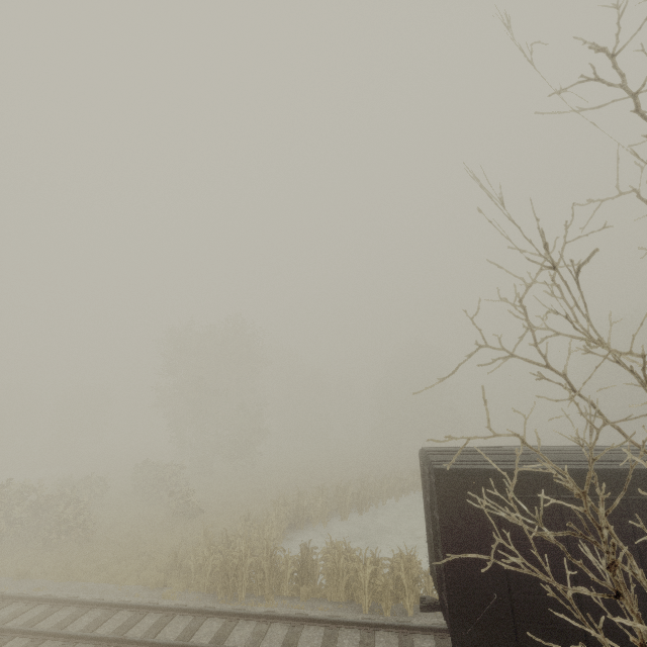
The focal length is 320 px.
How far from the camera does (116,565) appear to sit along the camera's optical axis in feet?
46.8

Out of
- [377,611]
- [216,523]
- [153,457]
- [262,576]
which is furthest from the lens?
[153,457]

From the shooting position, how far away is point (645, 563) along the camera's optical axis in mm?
6730

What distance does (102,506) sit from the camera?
23781mm

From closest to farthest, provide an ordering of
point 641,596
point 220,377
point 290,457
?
point 641,596
point 220,377
point 290,457

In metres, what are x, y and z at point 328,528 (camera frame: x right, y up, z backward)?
(0.28, -12.52, -19.78)

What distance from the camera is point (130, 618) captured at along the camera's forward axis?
10148 mm

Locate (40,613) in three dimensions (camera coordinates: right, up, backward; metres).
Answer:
(-9.20, -9.43, -10.53)

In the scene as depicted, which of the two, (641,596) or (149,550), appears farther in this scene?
(149,550)

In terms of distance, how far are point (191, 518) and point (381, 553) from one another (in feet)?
40.0

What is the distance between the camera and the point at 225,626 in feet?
31.7

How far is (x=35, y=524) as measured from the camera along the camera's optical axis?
55.6 feet

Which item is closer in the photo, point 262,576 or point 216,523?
point 262,576

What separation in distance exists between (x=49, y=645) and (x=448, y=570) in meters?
11.3

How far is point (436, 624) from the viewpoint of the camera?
9500 millimetres

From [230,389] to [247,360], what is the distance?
19.0 feet

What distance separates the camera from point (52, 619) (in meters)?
10.3

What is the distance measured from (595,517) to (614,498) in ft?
1.84

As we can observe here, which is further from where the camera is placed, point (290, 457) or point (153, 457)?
point (153, 457)
